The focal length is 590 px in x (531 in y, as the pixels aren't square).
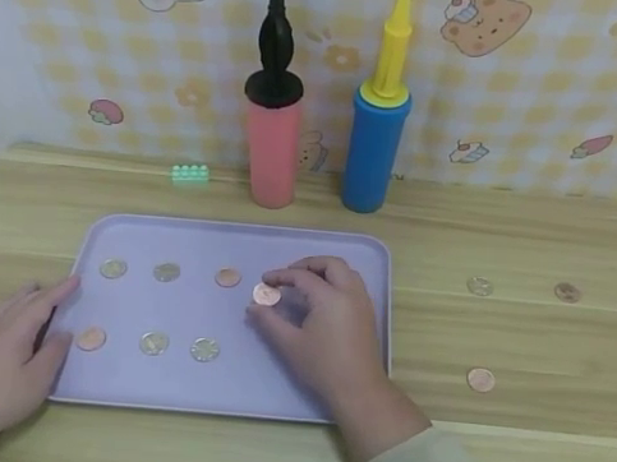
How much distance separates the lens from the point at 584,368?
0.541 m

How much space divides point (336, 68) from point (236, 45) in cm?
9.4

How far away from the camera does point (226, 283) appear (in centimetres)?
58.0

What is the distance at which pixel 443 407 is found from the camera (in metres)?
0.504

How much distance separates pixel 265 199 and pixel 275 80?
16.1 centimetres

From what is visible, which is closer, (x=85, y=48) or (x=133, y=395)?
(x=133, y=395)

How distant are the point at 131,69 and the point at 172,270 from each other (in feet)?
0.721

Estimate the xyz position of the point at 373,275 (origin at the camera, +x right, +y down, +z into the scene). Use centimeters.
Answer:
(6.4, 4.9, 58.3)

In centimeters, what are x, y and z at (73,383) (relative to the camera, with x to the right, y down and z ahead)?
(-20.1, 14.5, 50.6)

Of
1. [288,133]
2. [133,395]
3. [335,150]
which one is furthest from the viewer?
[335,150]

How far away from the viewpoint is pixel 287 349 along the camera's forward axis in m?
0.488

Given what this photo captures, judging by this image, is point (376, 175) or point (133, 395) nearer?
point (133, 395)

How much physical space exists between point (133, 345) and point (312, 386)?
171 millimetres

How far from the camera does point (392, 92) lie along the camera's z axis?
0.525 meters

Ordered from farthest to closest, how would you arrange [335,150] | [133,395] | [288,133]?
[335,150] > [288,133] > [133,395]

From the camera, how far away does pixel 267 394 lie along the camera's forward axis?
51.0cm

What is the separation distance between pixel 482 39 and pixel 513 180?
0.758ft

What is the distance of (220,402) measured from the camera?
504 mm

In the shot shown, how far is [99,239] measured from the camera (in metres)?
0.597

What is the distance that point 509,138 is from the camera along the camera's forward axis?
0.606m

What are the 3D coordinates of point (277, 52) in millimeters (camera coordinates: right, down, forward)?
(-25, -164, 496)

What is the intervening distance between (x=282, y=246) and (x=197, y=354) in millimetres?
151
